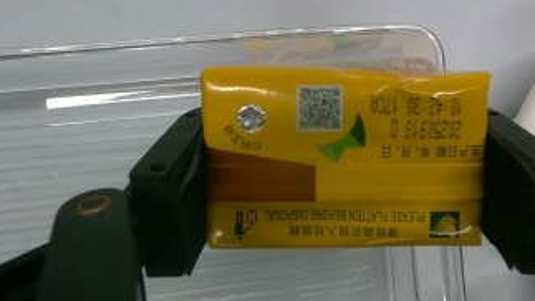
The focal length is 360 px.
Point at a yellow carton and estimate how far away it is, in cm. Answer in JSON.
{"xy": [345, 148], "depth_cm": 7.9}
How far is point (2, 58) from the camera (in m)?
0.176
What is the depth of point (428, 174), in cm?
8.1
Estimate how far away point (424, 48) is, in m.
0.203
